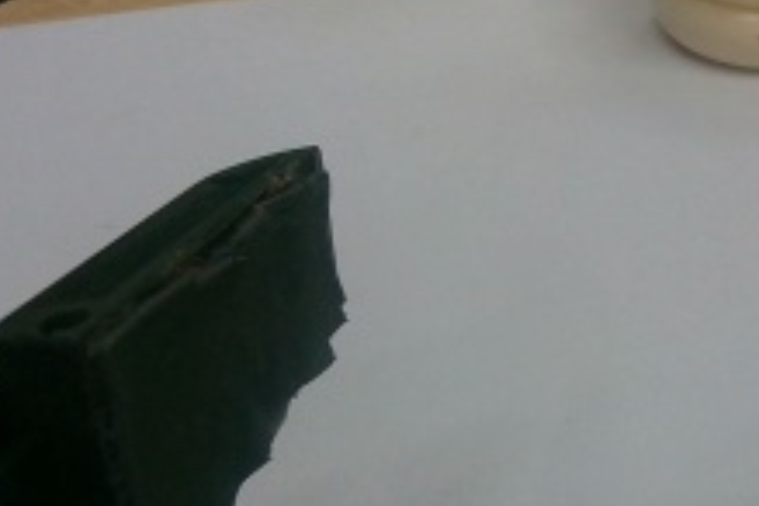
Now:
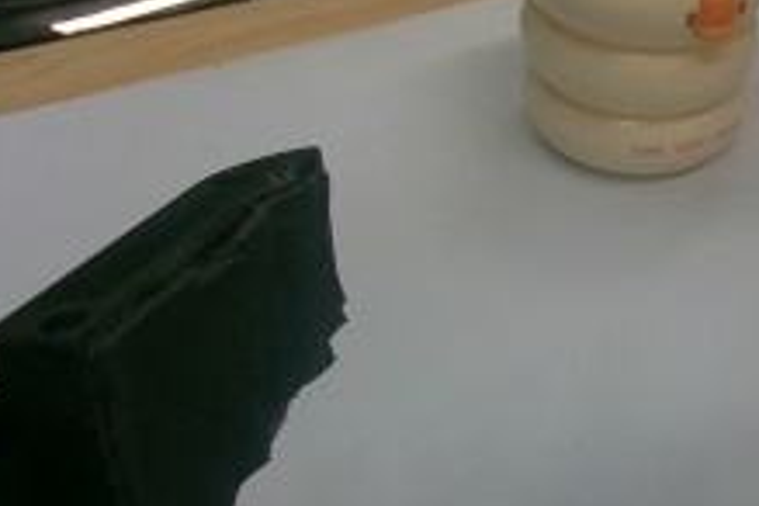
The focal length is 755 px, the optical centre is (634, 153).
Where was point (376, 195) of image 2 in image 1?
[528, 69]
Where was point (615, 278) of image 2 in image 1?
[740, 135]
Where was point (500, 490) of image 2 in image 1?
[655, 259]
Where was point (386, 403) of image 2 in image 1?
[552, 198]
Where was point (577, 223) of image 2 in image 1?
[703, 98]
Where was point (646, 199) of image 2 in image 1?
out of view
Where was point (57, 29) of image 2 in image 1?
hidden
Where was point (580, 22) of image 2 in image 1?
out of view
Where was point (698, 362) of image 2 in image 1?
out of view
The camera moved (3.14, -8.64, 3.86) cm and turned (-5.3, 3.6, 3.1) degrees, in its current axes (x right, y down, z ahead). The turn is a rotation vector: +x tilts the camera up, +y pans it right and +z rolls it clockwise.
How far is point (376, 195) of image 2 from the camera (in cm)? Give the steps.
Same point in image 1: (528, 69)
Lens distortion: small
With the camera's turn undone = (528, 69) rotated by (5.3, -3.6, -3.1) degrees = (471, 3)
Disparity in y = 3 - 195 = -192 px
Pixels from centre = 3 - 153 = -150 px
Depth = (focal length * move down - pixels from centre * move ahead) / disparity = (755 * (-8.64) - (-150) * 3.86) / (-192) = (-6523.2 - (-579)) / (-192) = -5944.2 / (-192) = 31.0 cm
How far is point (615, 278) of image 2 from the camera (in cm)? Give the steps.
Same point in image 1: (740, 135)
Lens distortion: small
With the camera's turn undone = (740, 135) rotated by (5.3, -3.6, -3.1) degrees = (690, 61)
Disparity in y = 61 - 278 = -217 px
Pixels from centre = 61 - 153 = -92 px
Depth = (focal length * move down - pixels from centre * move ahead) / disparity = (755 * (-8.64) - (-92) * 3.86) / (-217) = (-6523.2 - (-355.12)) / (-217) = -6168.08 / (-217) = 28.4 cm
